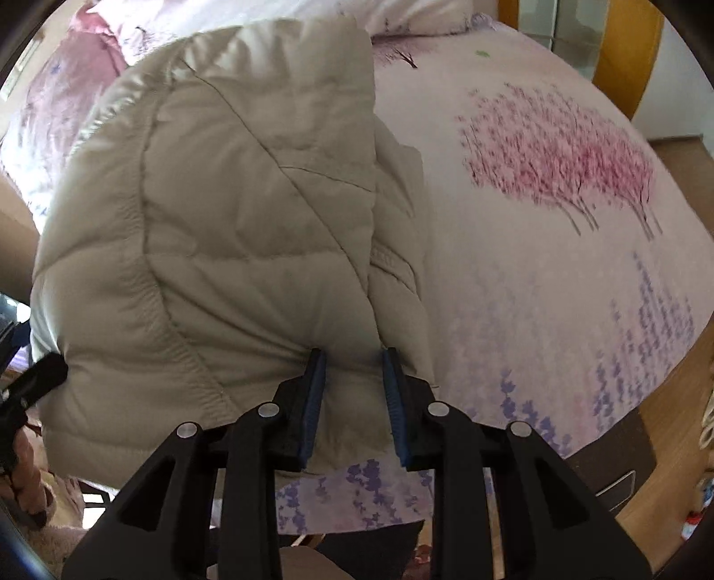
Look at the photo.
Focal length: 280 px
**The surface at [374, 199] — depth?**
11.0 cm

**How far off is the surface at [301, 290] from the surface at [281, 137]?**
6.2 cm

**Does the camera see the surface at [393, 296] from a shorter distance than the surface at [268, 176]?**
nope

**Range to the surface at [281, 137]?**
9.4 cm

